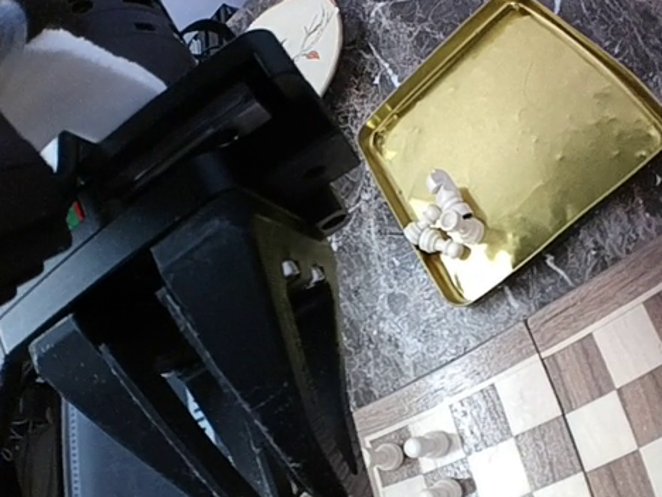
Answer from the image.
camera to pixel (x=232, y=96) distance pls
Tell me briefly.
Around 9.0 cm.
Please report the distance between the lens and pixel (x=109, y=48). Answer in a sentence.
I'd say 10.5 cm.
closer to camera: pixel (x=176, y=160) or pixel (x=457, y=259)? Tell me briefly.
Closer: pixel (x=176, y=160)
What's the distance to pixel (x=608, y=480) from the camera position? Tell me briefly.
Roughly 18.5 cm.
